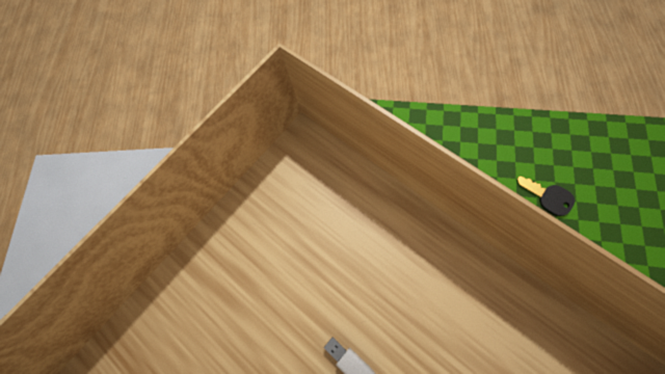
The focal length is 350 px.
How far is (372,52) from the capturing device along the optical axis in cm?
111.6

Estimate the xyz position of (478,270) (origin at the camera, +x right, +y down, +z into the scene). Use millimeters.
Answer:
(96, 55, 228)

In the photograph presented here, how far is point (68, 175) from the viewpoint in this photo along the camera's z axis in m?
0.29

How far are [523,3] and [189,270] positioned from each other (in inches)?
51.57

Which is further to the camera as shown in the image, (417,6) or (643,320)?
(417,6)

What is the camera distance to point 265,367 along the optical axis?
221 millimetres

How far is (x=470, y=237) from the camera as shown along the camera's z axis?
23.6cm

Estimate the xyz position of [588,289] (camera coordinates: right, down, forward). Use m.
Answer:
(0.140, 0.056, 0.190)

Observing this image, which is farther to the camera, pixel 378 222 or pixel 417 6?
pixel 417 6

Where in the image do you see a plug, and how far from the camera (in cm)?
[347, 358], 20.8 cm

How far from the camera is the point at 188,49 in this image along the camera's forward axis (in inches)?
46.88

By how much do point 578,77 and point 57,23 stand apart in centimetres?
178.7

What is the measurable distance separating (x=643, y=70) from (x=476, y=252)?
46.51 inches

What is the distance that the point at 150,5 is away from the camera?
1.28 meters

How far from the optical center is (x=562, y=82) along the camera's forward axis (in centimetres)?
101.7

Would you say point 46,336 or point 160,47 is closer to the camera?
point 46,336

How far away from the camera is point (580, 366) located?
0.674 feet

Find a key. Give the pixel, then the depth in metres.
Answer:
(550, 196), 0.240 metres

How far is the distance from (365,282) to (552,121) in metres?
0.18
